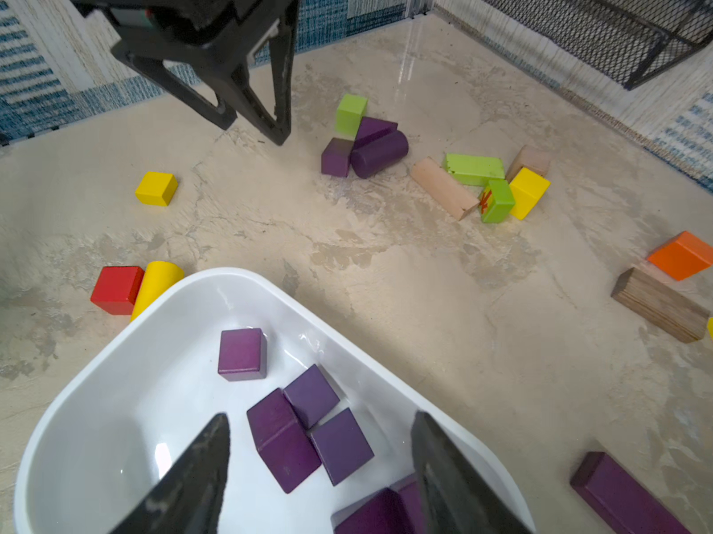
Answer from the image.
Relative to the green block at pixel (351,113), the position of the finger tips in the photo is lower.
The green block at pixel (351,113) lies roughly 0.334 m from the fingertips.
